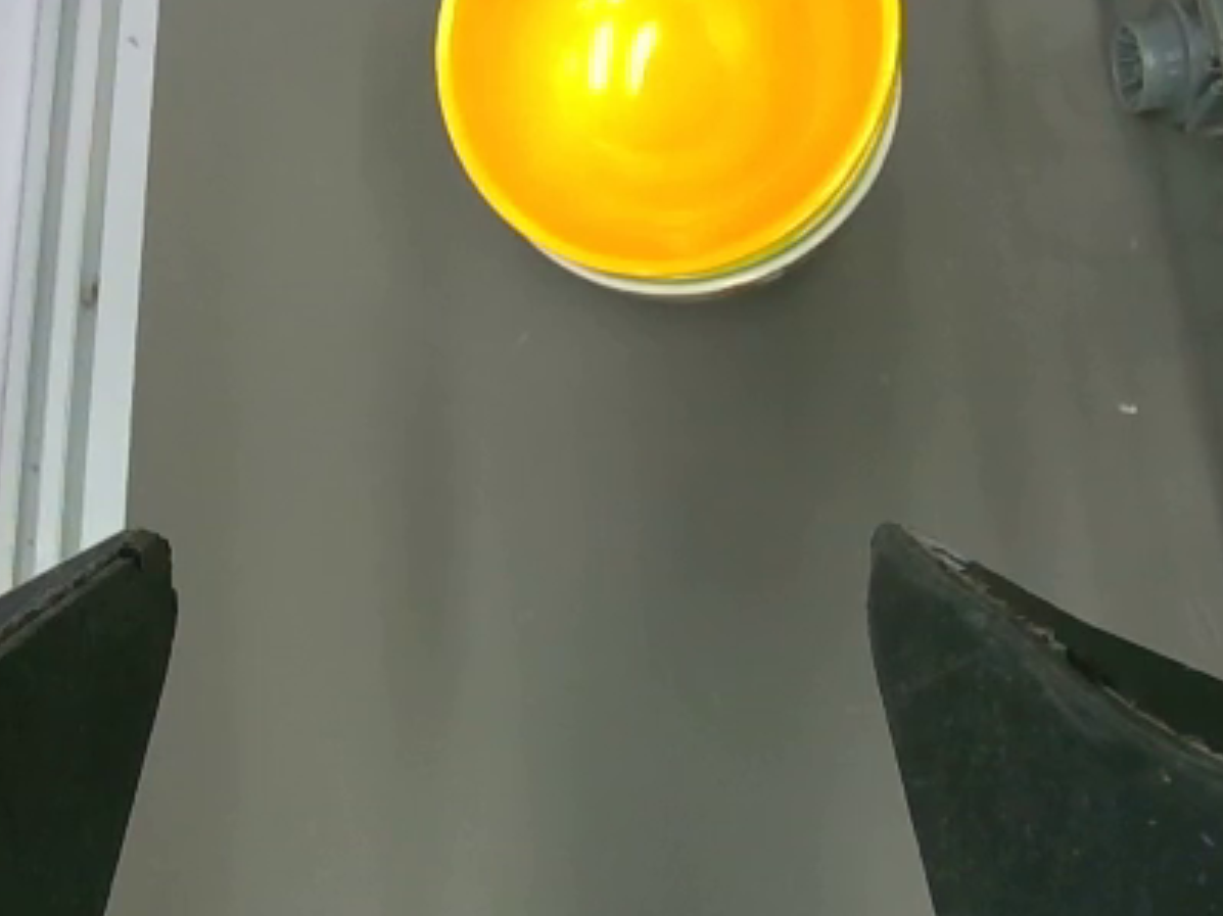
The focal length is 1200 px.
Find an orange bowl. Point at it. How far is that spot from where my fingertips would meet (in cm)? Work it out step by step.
Where the fingertips would meet: at (513, 557), depth ≈ 14.9 cm
Orange bowl: at (669, 1), depth ≈ 31.1 cm
Ahead = object depth − fingertip depth = 31.1 − 14.9 = 16.2 cm
Right of the fingertips ≈ 4.2 cm
Down from the fingertips ≈ -12.4 cm
Total distance = √(ahead² + right² + down²) = √(16.2² + 4.2² + (-12.4)²) = 20.8 cm
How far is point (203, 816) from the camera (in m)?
0.380
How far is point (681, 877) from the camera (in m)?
0.344
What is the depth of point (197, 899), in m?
0.376
